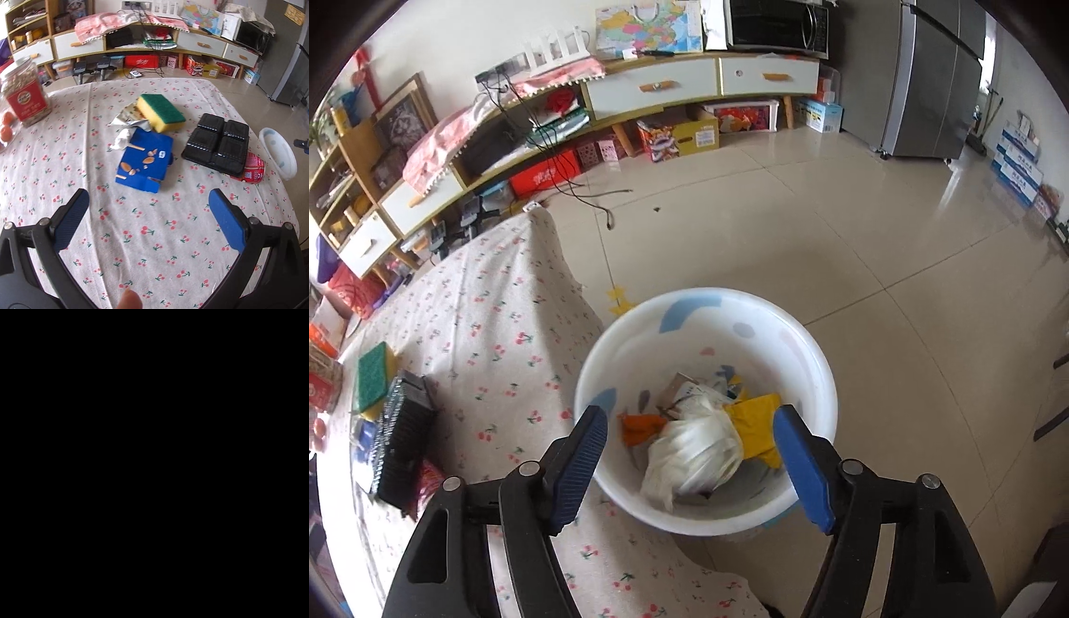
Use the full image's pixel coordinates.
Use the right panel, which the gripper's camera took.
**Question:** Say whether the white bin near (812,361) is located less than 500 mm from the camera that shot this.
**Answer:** yes

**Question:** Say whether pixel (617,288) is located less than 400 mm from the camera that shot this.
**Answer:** no

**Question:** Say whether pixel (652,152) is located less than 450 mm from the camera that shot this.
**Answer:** no

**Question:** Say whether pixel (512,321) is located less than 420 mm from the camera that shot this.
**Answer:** yes

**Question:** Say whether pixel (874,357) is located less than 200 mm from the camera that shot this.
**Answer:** no

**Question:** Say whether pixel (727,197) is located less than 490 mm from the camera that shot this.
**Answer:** no

